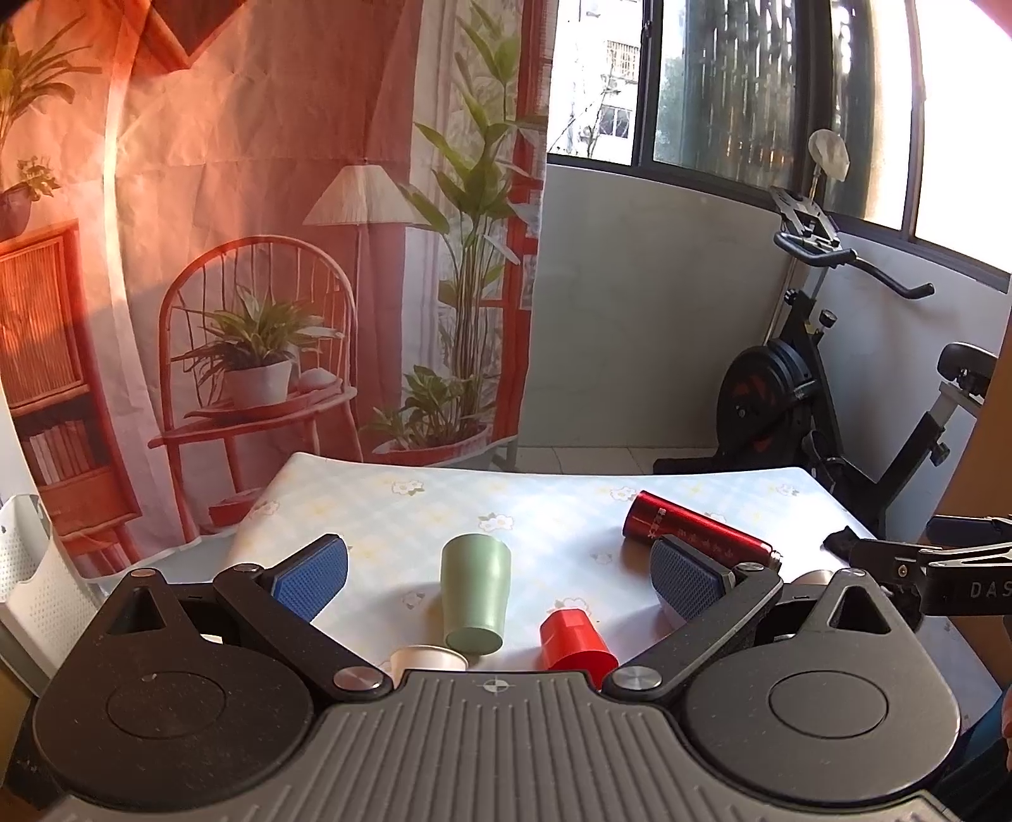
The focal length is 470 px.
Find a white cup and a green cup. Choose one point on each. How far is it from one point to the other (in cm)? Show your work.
White cup: pixel (430, 657), depth ≈ 32.3 cm
Green cup: pixel (475, 560), depth ≈ 42.2 cm
Gap across the image ≈ 6.0 cm
Depth gap = 42.2 - 32.3 = 9.9 cm
Total distance = √(gap across the image² + depth gap²) = √(6.0² + 9.9²) = 11.6 cm
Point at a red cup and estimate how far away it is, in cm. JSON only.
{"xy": [570, 640], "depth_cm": 35.5}
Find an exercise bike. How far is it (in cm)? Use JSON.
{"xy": [775, 403], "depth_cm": 123.1}
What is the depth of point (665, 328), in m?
1.511
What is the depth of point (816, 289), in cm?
105.6
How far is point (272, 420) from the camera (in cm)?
86.2
